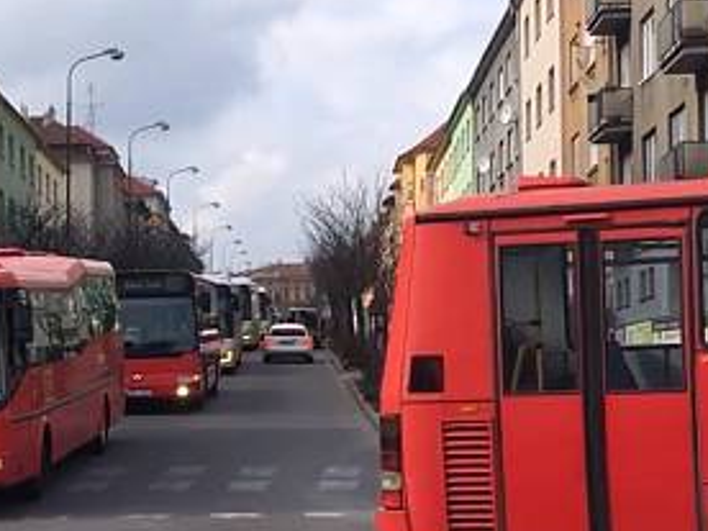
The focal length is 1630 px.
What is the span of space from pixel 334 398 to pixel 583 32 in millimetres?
10510

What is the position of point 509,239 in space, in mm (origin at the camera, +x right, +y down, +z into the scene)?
(1081, -175, 11785)

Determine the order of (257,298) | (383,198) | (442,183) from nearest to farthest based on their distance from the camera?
(442,183) < (383,198) < (257,298)

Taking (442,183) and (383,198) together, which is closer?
(442,183)

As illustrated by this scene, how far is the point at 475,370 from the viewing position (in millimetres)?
11699

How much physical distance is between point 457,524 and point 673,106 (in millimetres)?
24037

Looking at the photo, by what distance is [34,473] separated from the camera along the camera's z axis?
17956 millimetres

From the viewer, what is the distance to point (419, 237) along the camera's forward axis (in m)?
11.9

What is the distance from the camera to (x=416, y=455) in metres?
11.7

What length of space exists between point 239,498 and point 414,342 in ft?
24.8

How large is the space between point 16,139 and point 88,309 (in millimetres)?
6247

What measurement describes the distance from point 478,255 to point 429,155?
944 cm

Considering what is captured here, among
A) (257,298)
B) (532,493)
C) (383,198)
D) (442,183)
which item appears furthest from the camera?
(257,298)

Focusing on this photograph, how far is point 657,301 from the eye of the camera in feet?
38.5

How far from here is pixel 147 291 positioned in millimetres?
36138

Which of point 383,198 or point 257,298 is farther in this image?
point 257,298

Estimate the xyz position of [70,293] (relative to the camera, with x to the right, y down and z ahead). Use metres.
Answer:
(-3.75, 0.37, 21.43)

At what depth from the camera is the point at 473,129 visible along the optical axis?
23.5 meters

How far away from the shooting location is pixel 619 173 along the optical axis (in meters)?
38.7

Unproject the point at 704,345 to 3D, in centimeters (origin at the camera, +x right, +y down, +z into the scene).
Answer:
(239, 56, 1163)

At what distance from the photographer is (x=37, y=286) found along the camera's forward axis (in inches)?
737

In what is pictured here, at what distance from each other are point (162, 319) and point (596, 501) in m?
25.3
